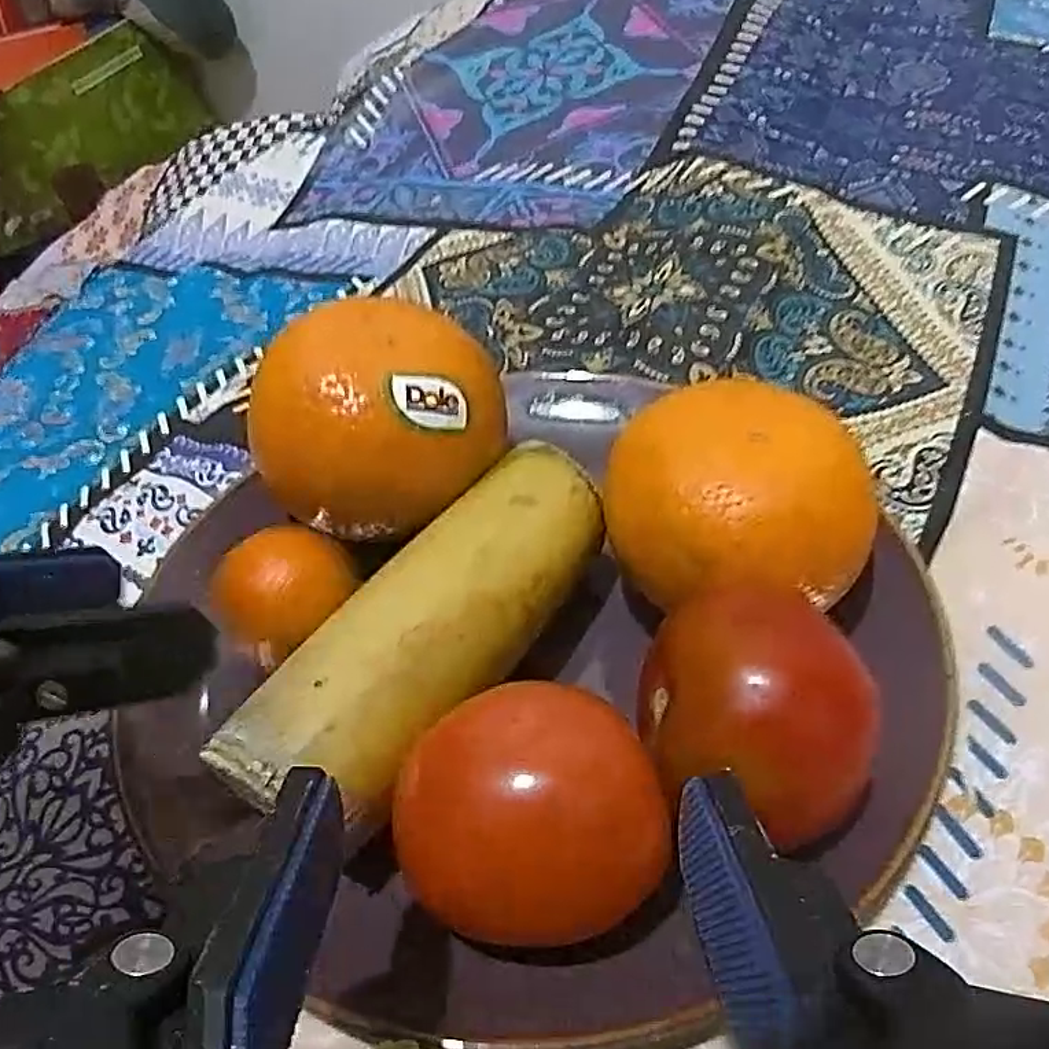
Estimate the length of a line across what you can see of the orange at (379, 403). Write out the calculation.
Actual span ≈ 6.3 cm
Opposite edges: (275, 496), (463, 329)
Span in pixels = sqrt((463 - 275)^2 + (496 - 329)^2) = 251 px
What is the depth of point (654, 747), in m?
0.150
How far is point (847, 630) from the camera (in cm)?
18.6
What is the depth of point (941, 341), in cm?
25.4
